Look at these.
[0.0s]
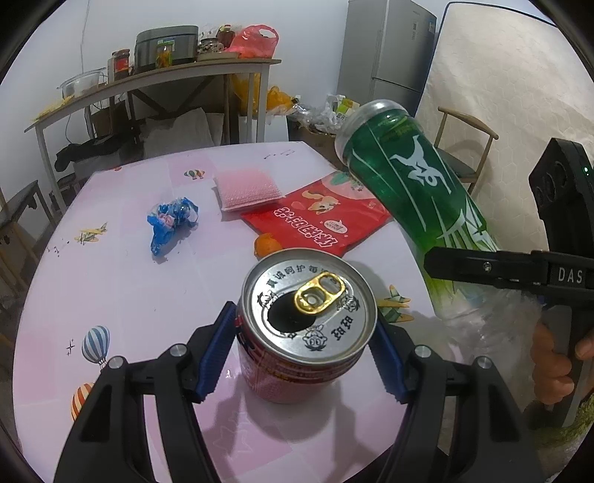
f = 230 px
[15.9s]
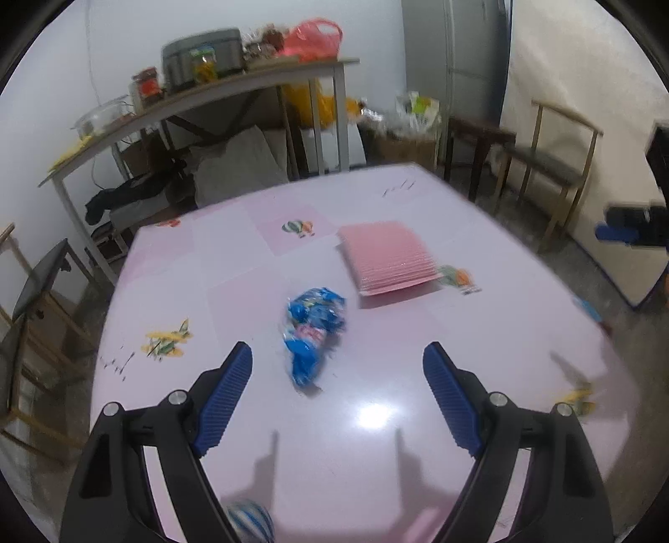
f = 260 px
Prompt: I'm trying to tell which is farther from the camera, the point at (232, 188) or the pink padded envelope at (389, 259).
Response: the point at (232, 188)

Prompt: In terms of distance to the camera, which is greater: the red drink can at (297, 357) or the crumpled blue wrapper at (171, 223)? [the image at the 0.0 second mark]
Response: the crumpled blue wrapper

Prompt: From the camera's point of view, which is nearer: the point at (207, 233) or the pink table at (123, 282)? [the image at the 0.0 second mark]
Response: the pink table at (123, 282)

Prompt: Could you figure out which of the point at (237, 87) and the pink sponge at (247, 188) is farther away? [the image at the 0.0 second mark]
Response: the point at (237, 87)

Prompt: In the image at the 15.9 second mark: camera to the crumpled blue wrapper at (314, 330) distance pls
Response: approx. 18.8 centimetres

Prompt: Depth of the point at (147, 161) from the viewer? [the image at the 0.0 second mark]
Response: approx. 45.4 centimetres

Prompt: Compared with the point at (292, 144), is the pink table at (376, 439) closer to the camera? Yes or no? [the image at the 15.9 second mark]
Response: yes

